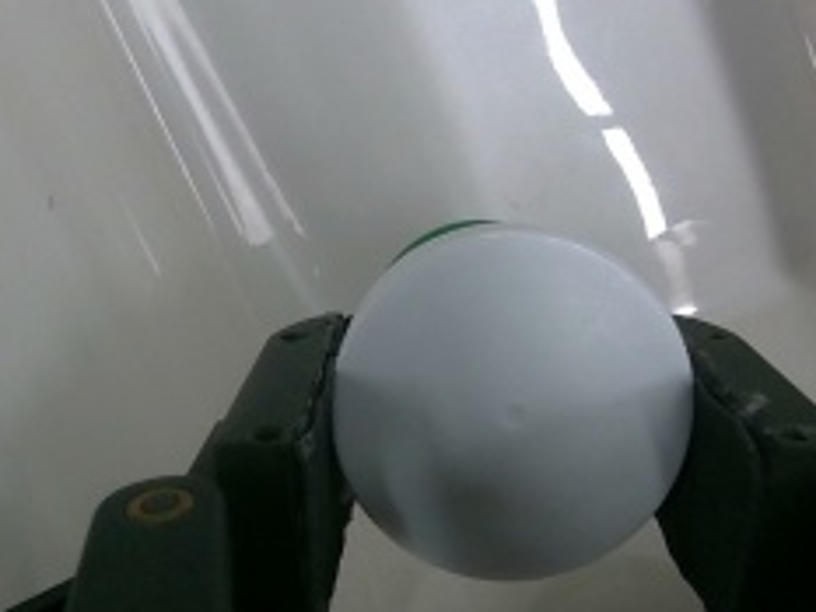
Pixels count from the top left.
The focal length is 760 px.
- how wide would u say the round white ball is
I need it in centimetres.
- 3.9 cm.
